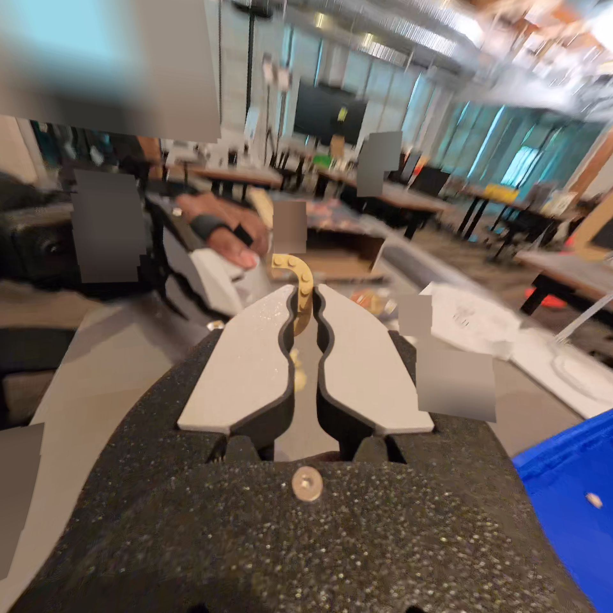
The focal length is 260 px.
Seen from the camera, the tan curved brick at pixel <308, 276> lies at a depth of 0.5 feet.
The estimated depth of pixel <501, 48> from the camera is 14.1 feet.
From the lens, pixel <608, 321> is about 4.1 feet away.
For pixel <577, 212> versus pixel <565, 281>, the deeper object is pixel <577, 212>.
